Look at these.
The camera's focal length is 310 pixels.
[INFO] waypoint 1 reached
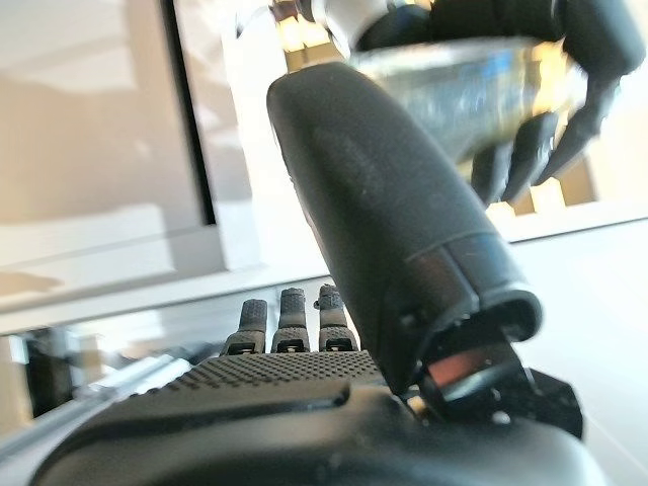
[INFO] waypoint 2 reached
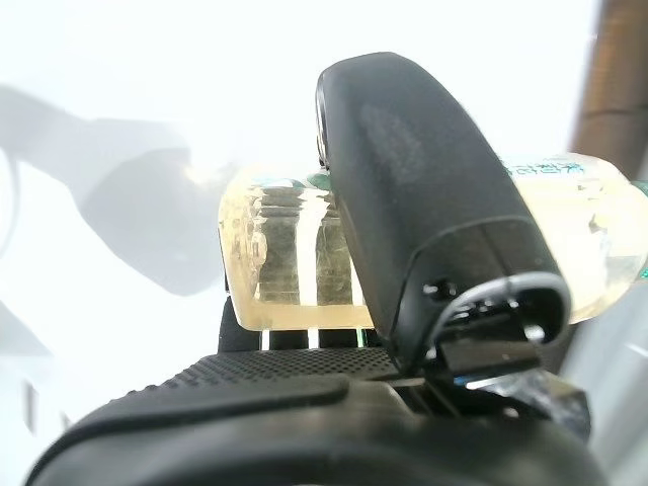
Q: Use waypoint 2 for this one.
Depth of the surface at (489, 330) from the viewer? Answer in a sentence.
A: The camera sees the surface at (489, 330) at a depth of 49 millimetres.
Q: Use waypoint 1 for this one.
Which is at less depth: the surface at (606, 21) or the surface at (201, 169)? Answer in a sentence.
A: Looking at the surface at (606, 21) and the surface at (201, 169), what sits nearer the lens is the surface at (606, 21).
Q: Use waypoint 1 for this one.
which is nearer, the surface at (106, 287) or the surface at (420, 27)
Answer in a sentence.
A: Comparing the surface at (106, 287) and the surface at (420, 27), the smaller distance from the camera belongs to the surface at (420, 27).
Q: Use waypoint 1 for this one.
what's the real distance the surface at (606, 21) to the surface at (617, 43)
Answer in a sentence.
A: Taking depth into account, the surface at (606, 21) and the surface at (617, 43) are 9 millimetres apart.
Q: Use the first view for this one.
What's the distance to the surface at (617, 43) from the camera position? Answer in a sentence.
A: The picture puts the surface at (617, 43) at a depth of 111 millimetres.
